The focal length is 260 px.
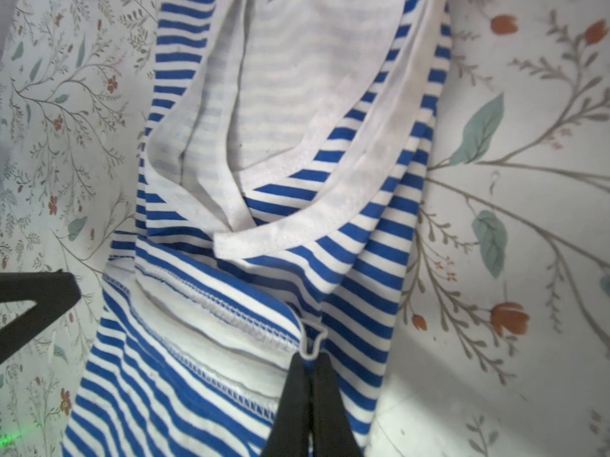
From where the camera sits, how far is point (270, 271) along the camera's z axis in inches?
4.74

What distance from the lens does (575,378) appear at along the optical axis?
8.3 centimetres

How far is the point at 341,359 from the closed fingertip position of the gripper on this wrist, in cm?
2.3

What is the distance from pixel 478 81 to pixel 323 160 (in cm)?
6.9

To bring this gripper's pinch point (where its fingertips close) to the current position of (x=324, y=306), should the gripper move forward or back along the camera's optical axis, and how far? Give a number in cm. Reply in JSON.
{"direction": "forward", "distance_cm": 2.2}

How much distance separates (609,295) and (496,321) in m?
0.03

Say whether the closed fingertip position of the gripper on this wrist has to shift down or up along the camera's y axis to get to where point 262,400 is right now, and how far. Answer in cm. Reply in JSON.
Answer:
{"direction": "down", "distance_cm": 2.2}

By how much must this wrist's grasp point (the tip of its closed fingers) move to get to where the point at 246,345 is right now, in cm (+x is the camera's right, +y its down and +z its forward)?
(-2.8, 0.2, 2.4)

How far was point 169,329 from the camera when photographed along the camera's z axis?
134mm

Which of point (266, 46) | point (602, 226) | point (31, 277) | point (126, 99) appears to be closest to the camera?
point (602, 226)

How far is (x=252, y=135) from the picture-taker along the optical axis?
14.1 centimetres

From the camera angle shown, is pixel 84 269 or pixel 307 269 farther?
pixel 84 269

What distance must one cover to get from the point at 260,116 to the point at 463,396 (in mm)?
151

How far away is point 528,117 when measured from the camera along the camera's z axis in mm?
91

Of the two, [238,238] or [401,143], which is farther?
[238,238]

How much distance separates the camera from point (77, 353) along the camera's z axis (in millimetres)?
218

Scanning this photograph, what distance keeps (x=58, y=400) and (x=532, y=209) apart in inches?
13.97

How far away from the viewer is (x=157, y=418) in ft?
0.47

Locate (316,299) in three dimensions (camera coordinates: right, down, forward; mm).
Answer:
(5, 28, 110)

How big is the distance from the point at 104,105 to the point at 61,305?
17.0 cm

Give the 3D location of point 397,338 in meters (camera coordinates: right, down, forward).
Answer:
(0.039, 0.044, 0.108)

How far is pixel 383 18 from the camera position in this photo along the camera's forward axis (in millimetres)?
114

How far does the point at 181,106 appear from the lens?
0.14 meters

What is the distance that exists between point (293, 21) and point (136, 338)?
0.619 ft

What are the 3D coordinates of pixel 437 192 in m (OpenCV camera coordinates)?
(0.055, -0.014, 0.103)

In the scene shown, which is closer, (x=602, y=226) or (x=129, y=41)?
(x=602, y=226)

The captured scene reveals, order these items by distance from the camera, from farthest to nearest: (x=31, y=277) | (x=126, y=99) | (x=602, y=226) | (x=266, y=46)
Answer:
1. (x=126, y=99)
2. (x=266, y=46)
3. (x=31, y=277)
4. (x=602, y=226)
